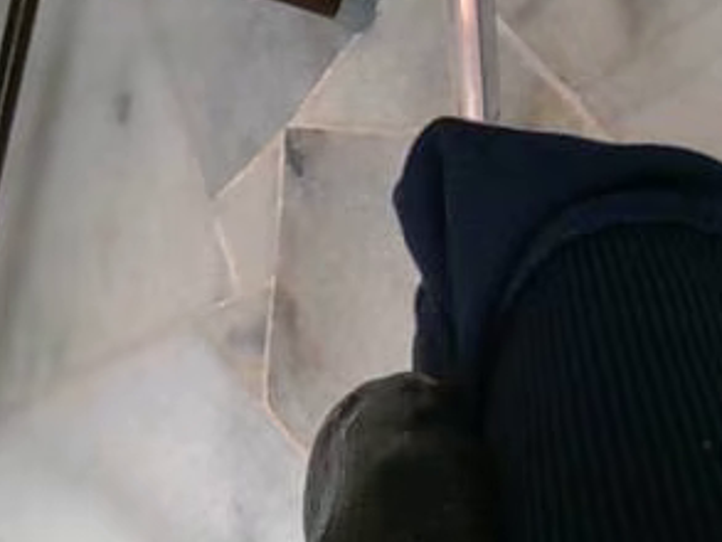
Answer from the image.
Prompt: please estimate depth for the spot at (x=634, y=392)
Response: Roughly 66 mm

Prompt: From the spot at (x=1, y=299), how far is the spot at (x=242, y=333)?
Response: Roughly 206 mm

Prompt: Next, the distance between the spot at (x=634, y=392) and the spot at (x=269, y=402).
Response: Roughly 619 mm

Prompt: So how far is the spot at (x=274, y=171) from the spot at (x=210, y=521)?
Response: Roughly 244 mm

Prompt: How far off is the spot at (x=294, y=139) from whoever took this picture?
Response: Roughly 691 mm

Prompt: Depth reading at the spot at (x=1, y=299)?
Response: Roughly 766 mm

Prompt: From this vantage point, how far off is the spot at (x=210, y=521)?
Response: Roughly 682 mm

